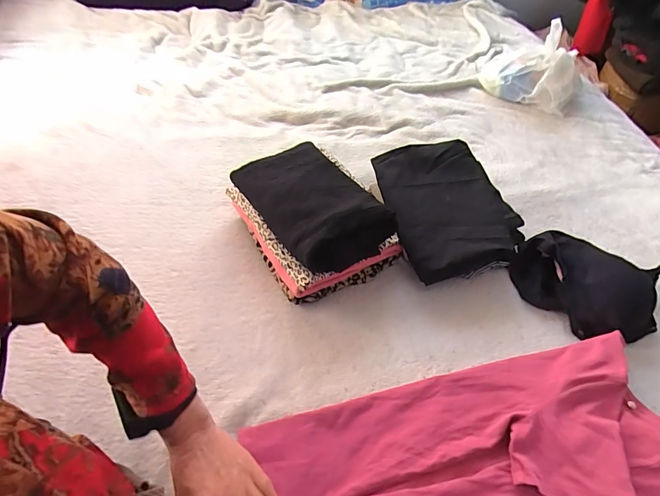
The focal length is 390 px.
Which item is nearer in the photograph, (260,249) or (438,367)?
(438,367)

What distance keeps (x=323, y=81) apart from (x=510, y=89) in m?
0.448

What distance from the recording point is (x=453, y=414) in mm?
514

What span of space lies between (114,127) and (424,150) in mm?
657

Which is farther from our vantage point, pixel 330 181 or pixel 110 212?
pixel 110 212

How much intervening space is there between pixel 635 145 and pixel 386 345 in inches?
30.61

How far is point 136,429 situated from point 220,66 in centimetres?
86.5

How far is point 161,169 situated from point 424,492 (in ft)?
2.303

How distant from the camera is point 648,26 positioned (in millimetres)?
1106

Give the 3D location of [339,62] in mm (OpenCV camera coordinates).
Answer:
(27, -492, 1039)

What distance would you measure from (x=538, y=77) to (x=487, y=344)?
675 mm

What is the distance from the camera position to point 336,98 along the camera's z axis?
0.946 meters

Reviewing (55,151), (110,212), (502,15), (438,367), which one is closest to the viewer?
(438,367)

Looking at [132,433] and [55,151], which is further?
[55,151]

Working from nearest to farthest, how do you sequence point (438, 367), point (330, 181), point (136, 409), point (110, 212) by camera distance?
point (136, 409) → point (438, 367) → point (330, 181) → point (110, 212)

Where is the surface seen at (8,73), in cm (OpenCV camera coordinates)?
(-77.1, -41.8, 93.8)

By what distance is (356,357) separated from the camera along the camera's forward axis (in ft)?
1.862

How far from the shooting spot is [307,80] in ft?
3.218

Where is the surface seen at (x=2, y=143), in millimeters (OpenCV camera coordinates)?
(-651, -207, 778)

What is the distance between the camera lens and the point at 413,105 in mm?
944

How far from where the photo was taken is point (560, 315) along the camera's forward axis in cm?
62.0

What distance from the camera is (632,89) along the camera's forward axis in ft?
3.973

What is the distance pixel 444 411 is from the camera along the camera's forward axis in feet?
1.693
